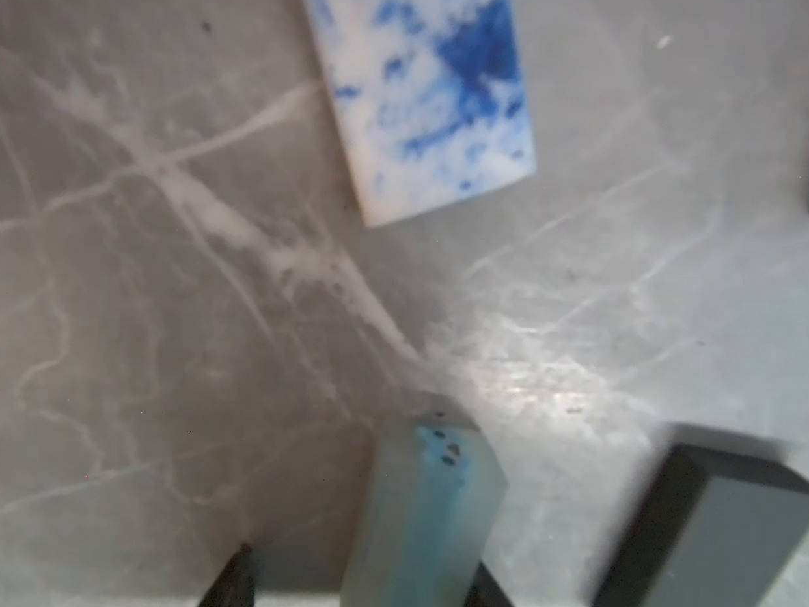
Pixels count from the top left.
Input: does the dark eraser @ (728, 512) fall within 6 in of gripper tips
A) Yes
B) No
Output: A) Yes
